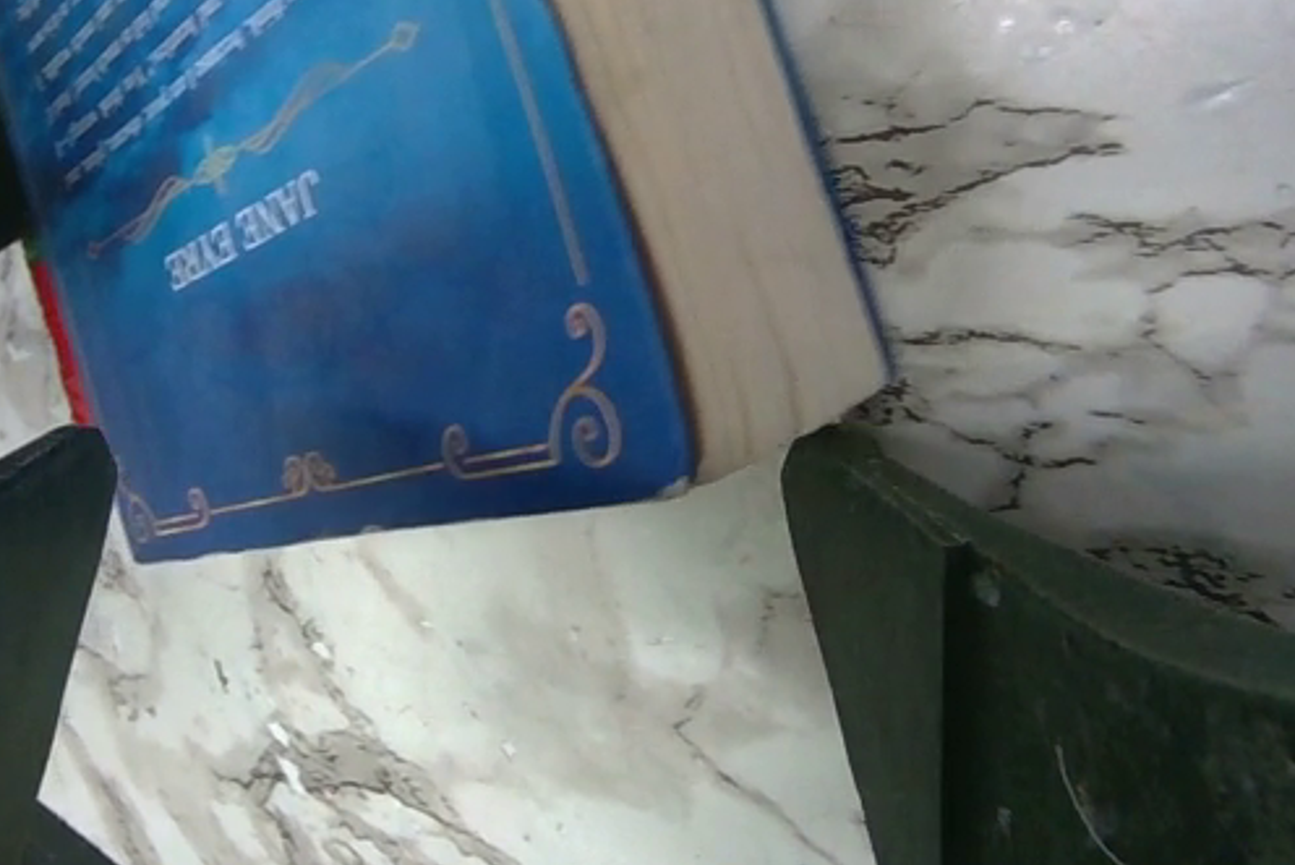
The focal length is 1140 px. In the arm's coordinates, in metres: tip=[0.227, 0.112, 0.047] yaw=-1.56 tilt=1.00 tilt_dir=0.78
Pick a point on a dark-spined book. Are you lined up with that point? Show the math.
Dark-spined book: pixel (442, 239)
Going straight down, the gripper lands at: (442, 445)
Error right in the image ≈ 0.012 m
Error up in the image ≈ 0.031 m
Image right, in the arm's axes = (cos(yaw), sin(yaw)) = (cos(-1.56), sin(-1.56)) = (0.011, -1.000)
Image up, in the arm's axes = (-sin(yaw), cos(yaw)) = (1.000, 0.011)
Move = error right · image right + error up · image up = 0.012 · (0.011, -1.000) + 0.031 · (1.000, 0.011) = (0.031, -0.012) m
New position = tip + move = (0.227, 0.112) + (0.031, -0.012) = (0.258, 0.100) m
Length of the move = √(0.031² + (-0.012)²) = 0.033 m
Lined up (within 0.02 m)? 0.033 ≥ 0.02, so no
